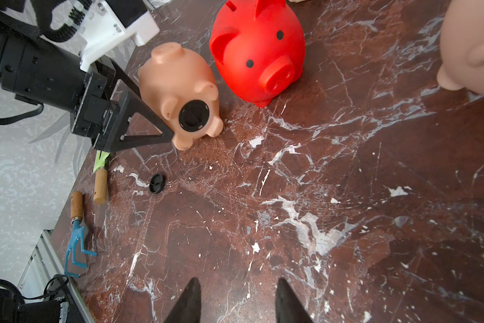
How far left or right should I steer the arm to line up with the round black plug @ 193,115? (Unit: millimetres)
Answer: left: 61 mm
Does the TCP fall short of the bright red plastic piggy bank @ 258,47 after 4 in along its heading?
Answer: yes
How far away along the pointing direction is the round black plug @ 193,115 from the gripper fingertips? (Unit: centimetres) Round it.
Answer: about 22 cm
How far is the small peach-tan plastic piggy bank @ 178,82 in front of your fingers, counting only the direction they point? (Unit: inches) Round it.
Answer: about 8 in
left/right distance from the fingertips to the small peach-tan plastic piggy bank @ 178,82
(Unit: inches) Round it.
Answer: left: 3 in
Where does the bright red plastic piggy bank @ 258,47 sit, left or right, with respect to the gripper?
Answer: right
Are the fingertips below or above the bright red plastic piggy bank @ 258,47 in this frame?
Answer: below
